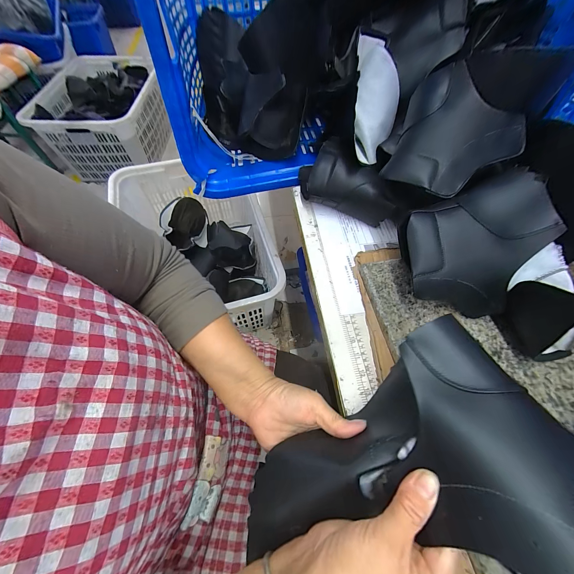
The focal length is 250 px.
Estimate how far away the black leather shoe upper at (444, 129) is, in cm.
37.3
